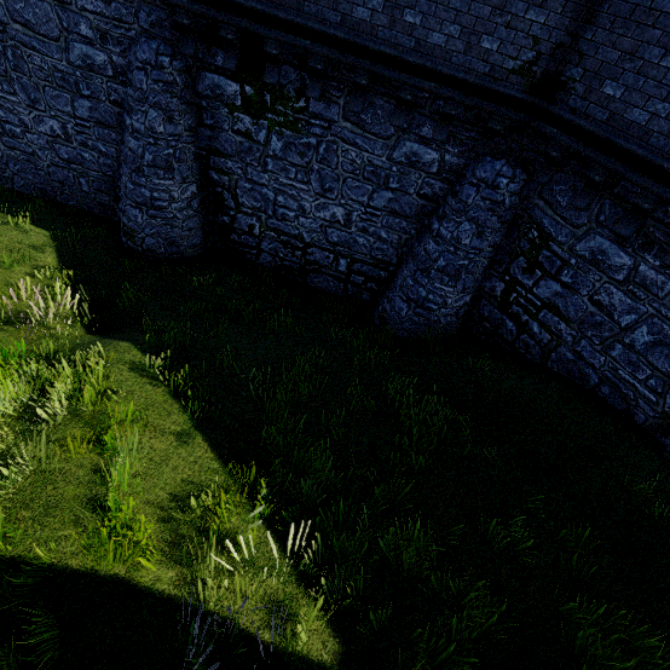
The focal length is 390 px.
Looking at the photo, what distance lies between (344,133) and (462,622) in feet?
31.8

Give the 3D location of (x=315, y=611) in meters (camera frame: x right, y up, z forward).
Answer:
(-0.22, -3.15, 4.37)

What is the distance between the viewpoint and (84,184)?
12.1 metres

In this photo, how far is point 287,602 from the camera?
4590 millimetres

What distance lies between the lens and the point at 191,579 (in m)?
4.50

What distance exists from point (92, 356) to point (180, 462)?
2.89 m

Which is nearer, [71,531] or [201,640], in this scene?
[201,640]

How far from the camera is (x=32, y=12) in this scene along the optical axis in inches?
366

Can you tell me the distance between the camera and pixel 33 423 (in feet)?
18.6

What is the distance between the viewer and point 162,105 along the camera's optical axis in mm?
9277

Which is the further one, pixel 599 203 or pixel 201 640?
pixel 599 203

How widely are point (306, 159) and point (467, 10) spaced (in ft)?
14.7

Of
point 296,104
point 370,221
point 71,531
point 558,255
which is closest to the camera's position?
point 71,531

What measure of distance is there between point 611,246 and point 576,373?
9.31 feet

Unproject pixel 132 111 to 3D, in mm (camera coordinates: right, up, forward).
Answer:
(-4890, 5397, 9462)

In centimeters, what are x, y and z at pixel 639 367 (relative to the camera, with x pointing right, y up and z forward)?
(605, -63, 763)

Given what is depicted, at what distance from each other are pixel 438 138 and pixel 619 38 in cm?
336

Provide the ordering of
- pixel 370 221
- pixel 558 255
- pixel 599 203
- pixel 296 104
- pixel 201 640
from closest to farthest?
pixel 201 640 → pixel 599 203 → pixel 558 255 → pixel 296 104 → pixel 370 221

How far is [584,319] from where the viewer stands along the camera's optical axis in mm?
8295

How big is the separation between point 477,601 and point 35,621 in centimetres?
495

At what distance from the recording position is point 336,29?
303 inches

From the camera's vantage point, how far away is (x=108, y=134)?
10.9 metres

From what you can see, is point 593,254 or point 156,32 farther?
point 156,32
